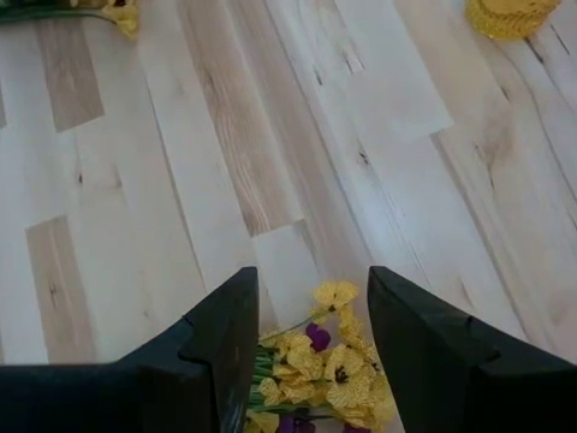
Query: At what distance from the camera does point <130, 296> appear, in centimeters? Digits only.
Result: 29.6
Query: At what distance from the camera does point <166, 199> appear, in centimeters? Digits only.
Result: 31.1
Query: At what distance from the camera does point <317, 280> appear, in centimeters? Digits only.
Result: 28.5
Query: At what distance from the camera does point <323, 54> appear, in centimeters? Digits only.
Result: 32.5
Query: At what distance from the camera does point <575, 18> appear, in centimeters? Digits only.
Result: 30.8
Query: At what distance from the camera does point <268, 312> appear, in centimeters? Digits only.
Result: 28.3
